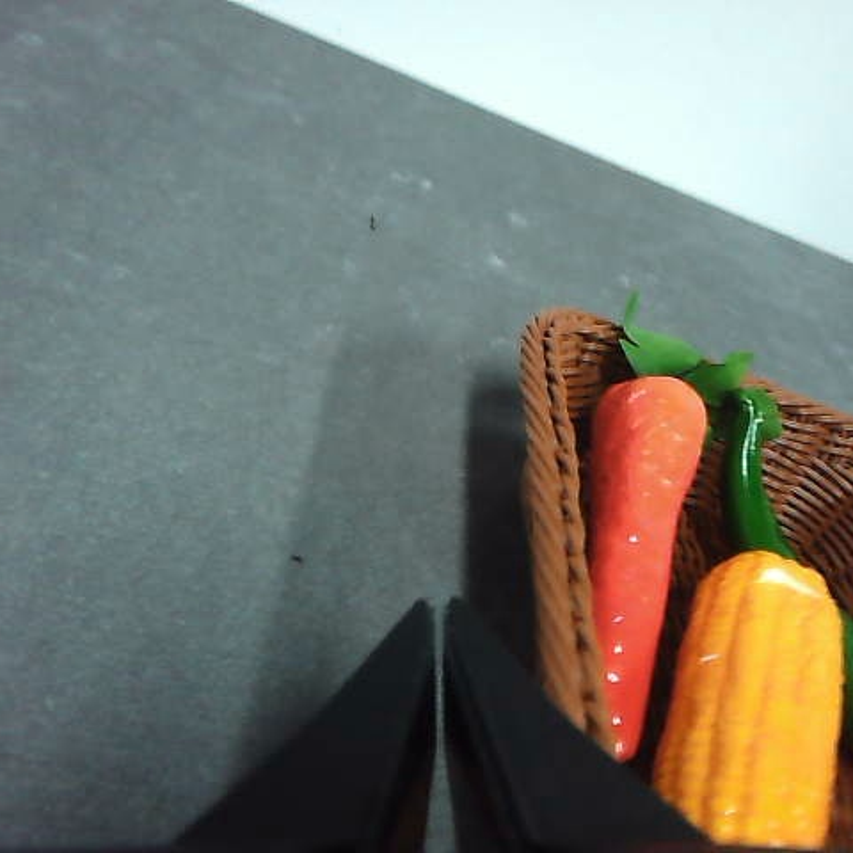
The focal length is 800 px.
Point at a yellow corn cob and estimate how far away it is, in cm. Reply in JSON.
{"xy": [749, 747], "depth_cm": 20.5}
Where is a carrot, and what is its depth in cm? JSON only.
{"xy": [649, 418], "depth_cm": 28.7}
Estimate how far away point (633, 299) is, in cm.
33.2
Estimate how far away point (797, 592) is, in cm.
25.5
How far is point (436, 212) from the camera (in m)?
0.503
